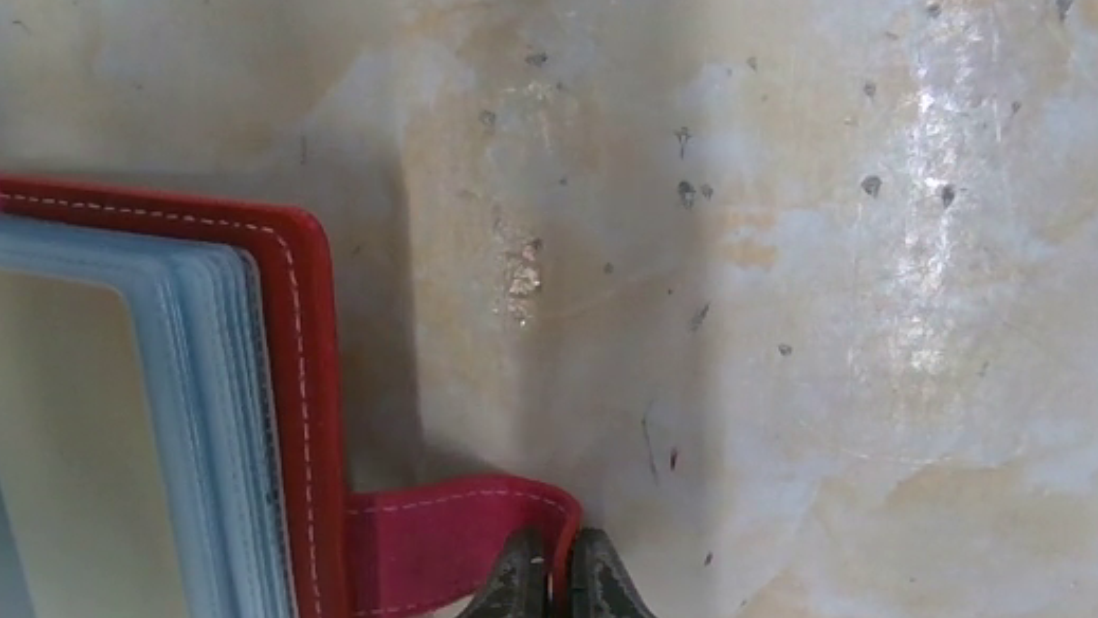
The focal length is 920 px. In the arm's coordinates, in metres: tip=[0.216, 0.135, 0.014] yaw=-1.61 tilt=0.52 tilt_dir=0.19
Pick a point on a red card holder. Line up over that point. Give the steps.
Red card holder: pixel (392, 551)
Where the gripper would land: (566, 539)
Offset right in the picture ≈ -0.027 m
Offset up in the picture ≈ 0.000 m
Picture right, in the arm's axes = (cos(yaw), sin(yaw)) = (cos(-1.61), sin(-1.61)) = (-0.039, -0.999)
Picture up, in the arm's axes = (-sin(yaw), cos(yaw)) = (0.999, -0.039)
Move = offset right × picture right + offset up × picture up = -0.027 × (-0.039, -0.999) + 0.000 × (0.999, -0.039) = (0.001, 0.027) m
New position = tip + move = (0.216, 0.135) + (0.001, 0.027) = (0.217, 0.162) m
Distance to move = √(0.001² + 0.027²) = 0.027 m
Lined up already (within 0.02 m)? 0.027 ≥ 0.02, so no
